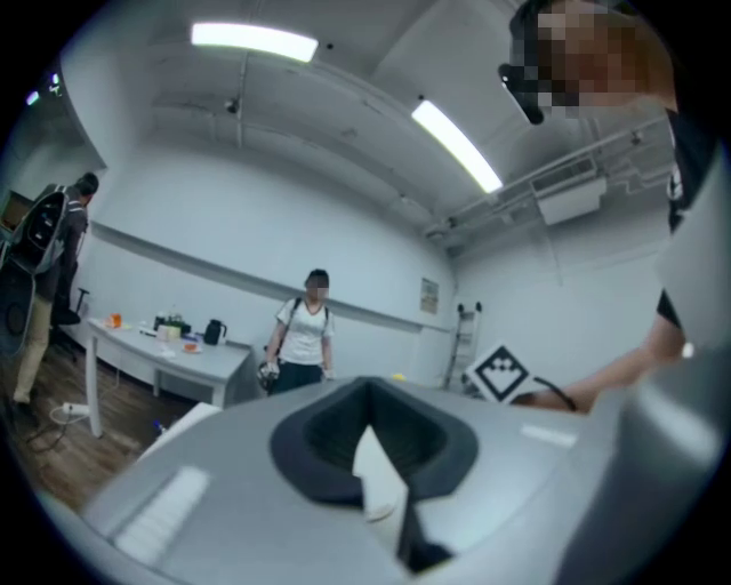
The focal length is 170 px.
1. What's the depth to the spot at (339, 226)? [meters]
2.09
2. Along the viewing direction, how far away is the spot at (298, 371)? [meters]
1.13
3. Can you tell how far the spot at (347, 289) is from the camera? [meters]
2.04
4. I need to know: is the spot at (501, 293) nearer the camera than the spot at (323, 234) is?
No
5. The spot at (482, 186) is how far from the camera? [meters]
1.52
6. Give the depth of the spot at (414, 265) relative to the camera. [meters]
2.65
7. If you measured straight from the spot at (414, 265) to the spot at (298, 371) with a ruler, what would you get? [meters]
2.20
